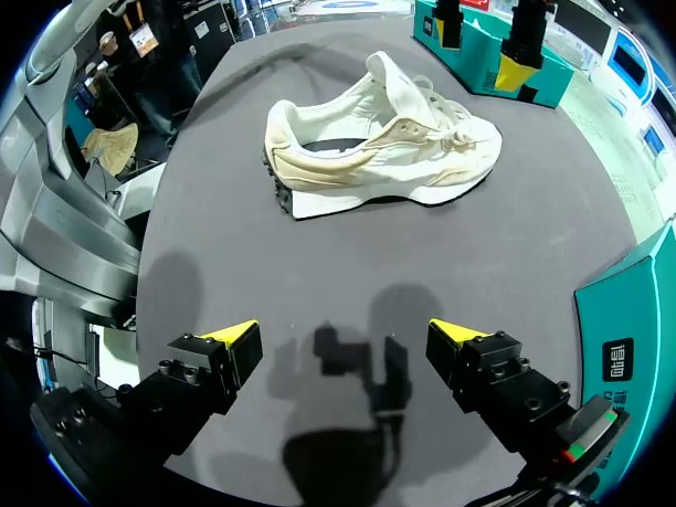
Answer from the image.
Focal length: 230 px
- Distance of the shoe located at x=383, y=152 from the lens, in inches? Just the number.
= 7.2
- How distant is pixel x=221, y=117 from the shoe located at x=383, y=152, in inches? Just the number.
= 14.6
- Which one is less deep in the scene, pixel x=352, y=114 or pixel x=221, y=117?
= pixel x=352, y=114
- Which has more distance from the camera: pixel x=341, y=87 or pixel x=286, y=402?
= pixel x=341, y=87
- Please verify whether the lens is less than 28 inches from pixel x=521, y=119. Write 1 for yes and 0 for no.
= 1
